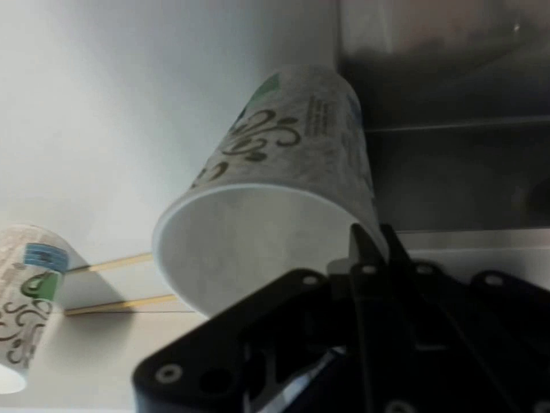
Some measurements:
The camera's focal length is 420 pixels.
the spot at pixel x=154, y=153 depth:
0.296 m
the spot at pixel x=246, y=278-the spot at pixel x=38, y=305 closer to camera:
the spot at pixel x=246, y=278
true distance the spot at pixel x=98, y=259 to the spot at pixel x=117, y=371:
0.120 m
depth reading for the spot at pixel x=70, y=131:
0.289 m
